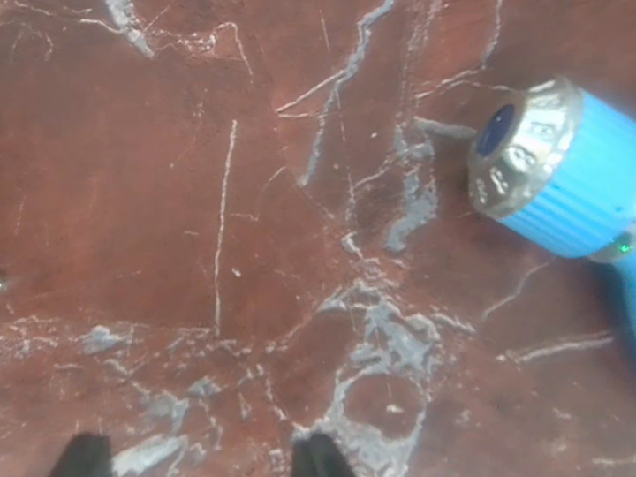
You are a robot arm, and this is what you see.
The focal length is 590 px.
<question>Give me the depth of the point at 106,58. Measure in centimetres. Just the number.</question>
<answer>18.3</answer>
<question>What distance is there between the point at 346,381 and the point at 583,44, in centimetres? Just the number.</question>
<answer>12.1</answer>
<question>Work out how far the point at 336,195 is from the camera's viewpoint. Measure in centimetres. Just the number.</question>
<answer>18.8</answer>
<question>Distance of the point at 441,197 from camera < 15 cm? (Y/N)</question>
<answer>N</answer>
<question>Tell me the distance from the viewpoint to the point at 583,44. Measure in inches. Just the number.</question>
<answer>7.9</answer>
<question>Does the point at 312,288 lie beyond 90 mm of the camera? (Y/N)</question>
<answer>Y</answer>
